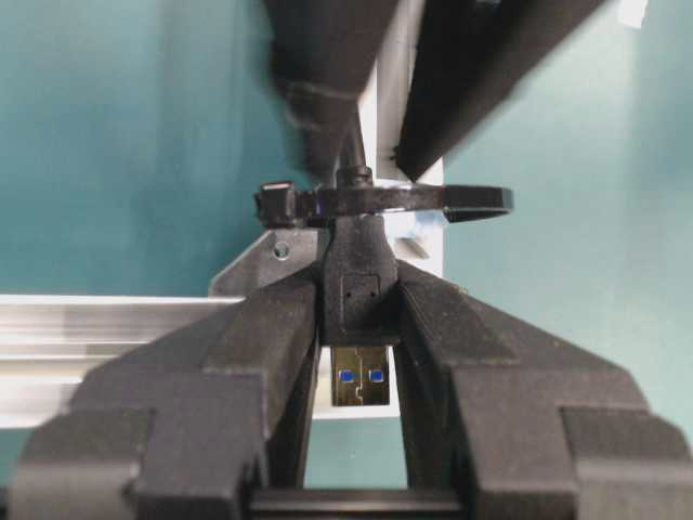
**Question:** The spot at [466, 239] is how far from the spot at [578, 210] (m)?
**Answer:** ~0.041 meters.

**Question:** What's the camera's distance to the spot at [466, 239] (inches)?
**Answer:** ~8.4 inches.

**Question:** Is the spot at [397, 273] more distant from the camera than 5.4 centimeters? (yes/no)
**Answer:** Yes.

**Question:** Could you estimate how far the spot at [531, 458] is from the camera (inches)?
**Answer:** ~2.8 inches.

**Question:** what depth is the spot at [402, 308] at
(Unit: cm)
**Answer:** ~12.2 centimeters.

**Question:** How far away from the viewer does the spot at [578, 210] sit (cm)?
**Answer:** ~22.3 centimeters.

